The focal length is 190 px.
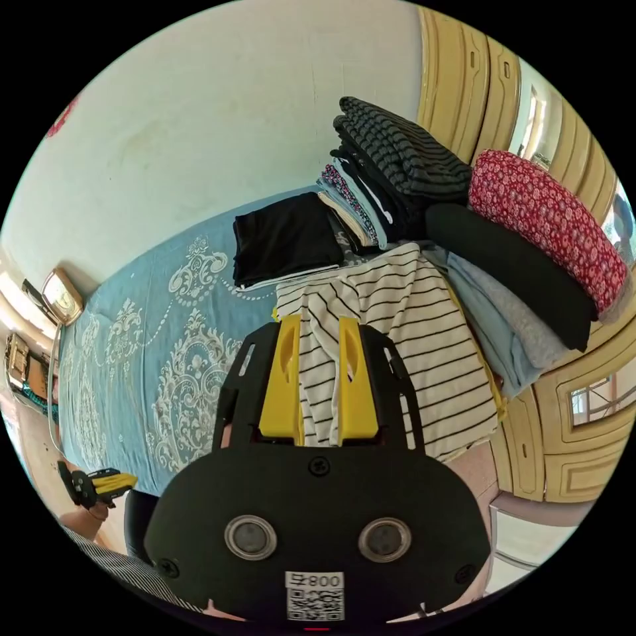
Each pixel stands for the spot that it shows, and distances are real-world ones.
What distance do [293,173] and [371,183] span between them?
0.481 m

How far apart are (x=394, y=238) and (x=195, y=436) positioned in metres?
0.727

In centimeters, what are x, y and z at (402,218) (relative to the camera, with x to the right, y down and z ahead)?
(21.2, -27.4, 41.2)

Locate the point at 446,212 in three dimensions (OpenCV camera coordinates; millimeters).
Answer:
(278, -247, 314)

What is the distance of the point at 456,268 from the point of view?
367 millimetres

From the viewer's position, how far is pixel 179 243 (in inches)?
25.90

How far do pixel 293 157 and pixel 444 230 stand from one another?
2.381ft

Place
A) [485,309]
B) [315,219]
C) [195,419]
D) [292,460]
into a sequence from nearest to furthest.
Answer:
[292,460]
[485,309]
[195,419]
[315,219]

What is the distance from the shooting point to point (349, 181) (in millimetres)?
508

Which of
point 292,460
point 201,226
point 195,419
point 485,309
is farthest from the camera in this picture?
point 201,226

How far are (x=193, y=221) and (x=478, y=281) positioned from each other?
1.115 meters

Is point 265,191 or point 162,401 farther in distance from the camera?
point 265,191

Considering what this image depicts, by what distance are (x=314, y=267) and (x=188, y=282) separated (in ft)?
1.490

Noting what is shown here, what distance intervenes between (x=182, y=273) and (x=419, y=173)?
801mm

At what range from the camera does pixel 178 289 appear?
0.544 metres

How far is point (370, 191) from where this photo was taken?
447 millimetres

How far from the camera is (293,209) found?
59.1cm

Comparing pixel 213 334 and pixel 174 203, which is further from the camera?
pixel 174 203

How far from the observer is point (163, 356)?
440 mm

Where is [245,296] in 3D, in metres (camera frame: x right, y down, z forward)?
(-0.216, -0.081, 0.506)

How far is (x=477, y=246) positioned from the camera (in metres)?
0.272

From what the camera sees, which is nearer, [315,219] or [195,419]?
[195,419]

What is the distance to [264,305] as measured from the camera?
48.7 centimetres
